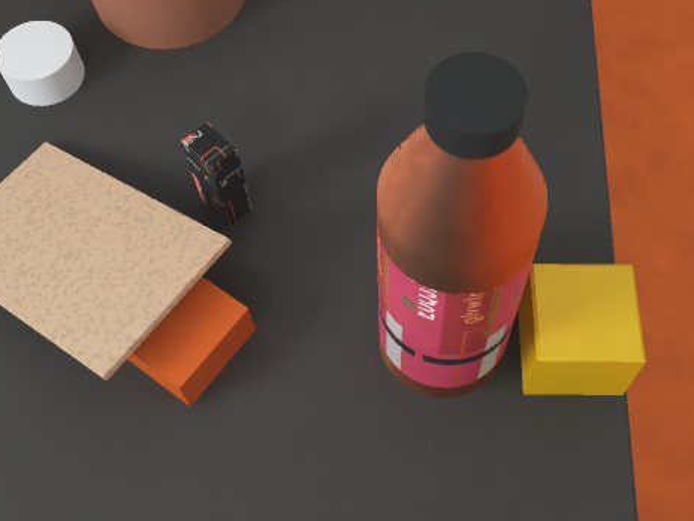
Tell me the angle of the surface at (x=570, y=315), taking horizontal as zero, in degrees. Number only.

0

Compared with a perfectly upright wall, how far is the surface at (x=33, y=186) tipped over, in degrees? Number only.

74

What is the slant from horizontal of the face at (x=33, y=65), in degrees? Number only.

0

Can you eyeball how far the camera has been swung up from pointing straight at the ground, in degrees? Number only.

27

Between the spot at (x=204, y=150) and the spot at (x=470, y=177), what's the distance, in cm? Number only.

17.6

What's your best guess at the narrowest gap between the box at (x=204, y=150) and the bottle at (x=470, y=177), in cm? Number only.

8.8

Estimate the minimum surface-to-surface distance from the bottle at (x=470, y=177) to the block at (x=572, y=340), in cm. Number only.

0.7

